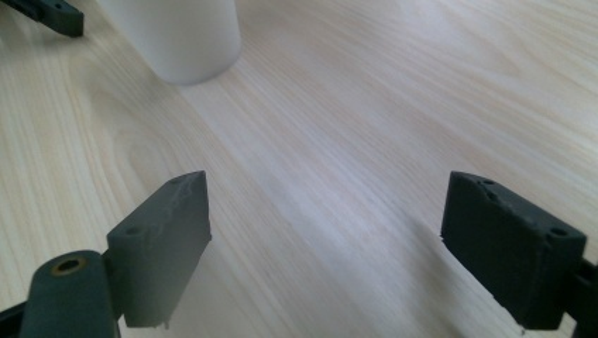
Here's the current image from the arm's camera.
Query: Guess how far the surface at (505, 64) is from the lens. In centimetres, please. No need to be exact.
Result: roughly 15 cm
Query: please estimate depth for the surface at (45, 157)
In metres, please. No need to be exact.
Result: roughly 0.15 m
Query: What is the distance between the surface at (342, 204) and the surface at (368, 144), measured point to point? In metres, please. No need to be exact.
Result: roughly 0.03 m
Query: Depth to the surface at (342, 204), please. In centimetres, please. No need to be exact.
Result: roughly 13 cm
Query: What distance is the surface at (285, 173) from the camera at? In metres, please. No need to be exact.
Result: roughly 0.14 m
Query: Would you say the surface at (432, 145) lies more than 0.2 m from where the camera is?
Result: no
